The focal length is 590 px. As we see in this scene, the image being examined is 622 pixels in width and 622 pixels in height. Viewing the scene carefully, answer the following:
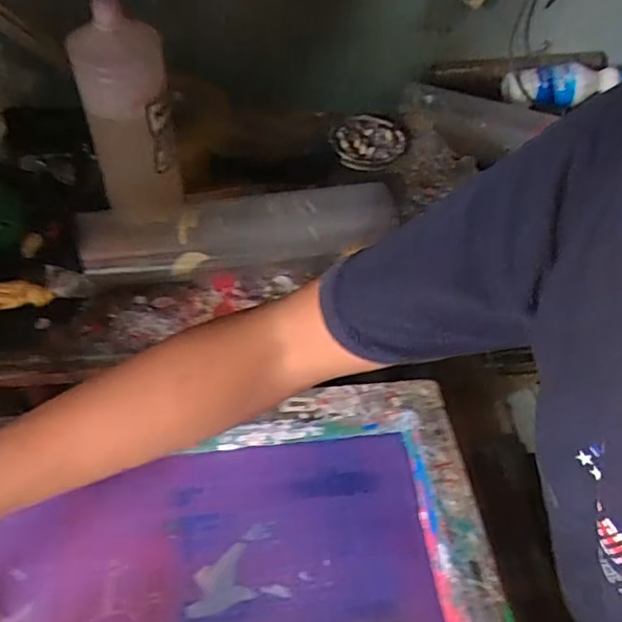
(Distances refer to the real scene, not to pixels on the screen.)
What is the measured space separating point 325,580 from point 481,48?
94.9cm

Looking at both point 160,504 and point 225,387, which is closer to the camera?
point 225,387

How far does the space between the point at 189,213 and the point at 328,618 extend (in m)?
0.376

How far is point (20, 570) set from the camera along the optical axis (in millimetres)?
431

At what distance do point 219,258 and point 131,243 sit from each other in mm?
87

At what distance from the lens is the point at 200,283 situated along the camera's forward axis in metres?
0.600

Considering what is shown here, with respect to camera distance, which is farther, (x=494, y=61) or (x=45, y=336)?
(x=494, y=61)

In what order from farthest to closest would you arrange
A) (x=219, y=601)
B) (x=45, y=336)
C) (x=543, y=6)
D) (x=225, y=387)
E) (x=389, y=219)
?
1. (x=543, y=6)
2. (x=389, y=219)
3. (x=45, y=336)
4. (x=219, y=601)
5. (x=225, y=387)

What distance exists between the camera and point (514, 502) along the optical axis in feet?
1.755

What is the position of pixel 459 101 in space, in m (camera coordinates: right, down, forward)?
(0.238, -0.337, 0.940)

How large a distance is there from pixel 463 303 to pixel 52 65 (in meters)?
0.605

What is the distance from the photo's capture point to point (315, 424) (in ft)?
1.584

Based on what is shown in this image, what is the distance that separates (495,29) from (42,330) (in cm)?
89.6

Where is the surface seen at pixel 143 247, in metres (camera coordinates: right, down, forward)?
(-0.165, -0.063, 0.579)

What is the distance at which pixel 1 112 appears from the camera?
72.3 cm

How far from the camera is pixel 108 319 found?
56.8 cm

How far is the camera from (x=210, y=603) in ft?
1.384

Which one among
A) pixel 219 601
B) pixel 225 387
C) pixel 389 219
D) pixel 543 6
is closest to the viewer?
pixel 225 387

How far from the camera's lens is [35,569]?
431mm

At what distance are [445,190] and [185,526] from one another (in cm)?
49.6

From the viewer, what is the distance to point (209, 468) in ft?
1.576

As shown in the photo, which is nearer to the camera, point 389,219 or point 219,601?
point 219,601

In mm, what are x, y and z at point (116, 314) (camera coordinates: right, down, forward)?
(-191, 4, 575)
